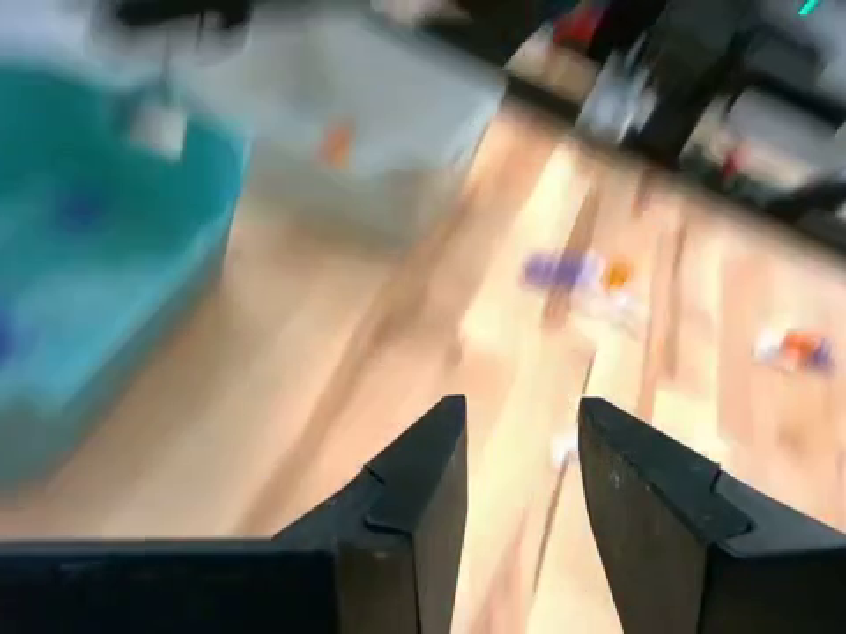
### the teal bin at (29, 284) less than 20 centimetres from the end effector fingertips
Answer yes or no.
no

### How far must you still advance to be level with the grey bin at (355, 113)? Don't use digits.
forty centimetres

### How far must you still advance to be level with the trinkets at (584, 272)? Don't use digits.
thirty-two centimetres

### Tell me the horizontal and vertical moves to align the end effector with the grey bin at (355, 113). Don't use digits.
eleven centimetres to the left, then six centimetres up

